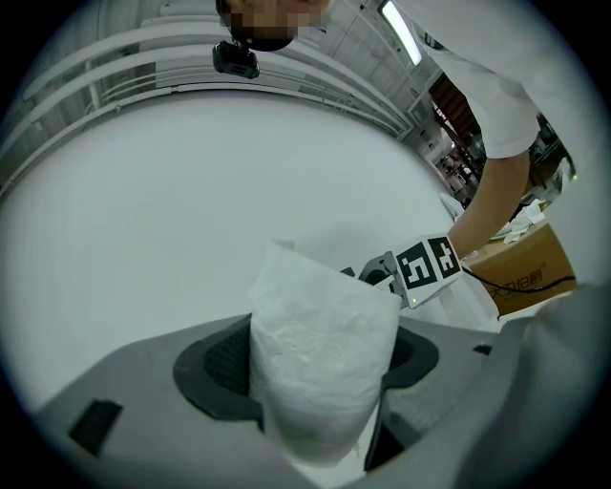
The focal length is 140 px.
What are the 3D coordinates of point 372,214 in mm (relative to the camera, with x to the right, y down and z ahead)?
(290, -123, 590)

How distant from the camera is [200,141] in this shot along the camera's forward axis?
0.439 m

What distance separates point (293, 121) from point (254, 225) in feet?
2.963

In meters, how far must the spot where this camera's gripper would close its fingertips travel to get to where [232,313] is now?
0.227

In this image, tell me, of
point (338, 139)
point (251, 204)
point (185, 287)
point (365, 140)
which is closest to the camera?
point (185, 287)

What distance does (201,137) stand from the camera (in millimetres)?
454

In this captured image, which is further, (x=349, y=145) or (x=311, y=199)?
(x=349, y=145)

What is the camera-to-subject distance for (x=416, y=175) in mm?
1480

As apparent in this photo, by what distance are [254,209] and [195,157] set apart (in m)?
0.331

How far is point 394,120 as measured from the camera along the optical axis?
7.020 ft

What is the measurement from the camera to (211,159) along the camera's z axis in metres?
0.414

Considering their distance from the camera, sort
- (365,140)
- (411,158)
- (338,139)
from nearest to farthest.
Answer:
(338,139)
(365,140)
(411,158)

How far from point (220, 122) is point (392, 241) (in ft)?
3.341

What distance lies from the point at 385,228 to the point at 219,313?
0.649 metres

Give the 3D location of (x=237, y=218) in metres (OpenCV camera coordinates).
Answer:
(-0.179, -0.063, 0.350)

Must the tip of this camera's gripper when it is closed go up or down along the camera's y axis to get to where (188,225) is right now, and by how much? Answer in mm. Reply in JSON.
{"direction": "up", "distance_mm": 94}

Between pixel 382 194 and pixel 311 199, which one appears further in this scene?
pixel 382 194

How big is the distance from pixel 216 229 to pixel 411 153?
3.996m

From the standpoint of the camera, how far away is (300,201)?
17.99 inches

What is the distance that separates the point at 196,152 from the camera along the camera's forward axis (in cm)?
40.5

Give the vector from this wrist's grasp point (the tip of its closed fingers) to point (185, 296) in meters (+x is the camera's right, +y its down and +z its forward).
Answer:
(-0.250, 0.055, 0.119)

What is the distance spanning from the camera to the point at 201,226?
0.304 meters

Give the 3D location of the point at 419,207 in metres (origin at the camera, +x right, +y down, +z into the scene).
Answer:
(0.871, -0.268, 0.925)

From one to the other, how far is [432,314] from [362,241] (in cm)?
47.5

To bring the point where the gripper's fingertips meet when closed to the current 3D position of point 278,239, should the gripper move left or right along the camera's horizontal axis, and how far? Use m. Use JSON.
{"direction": "left", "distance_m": 0.080}

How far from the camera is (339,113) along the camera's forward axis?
1.526m

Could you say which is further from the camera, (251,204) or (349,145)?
(349,145)
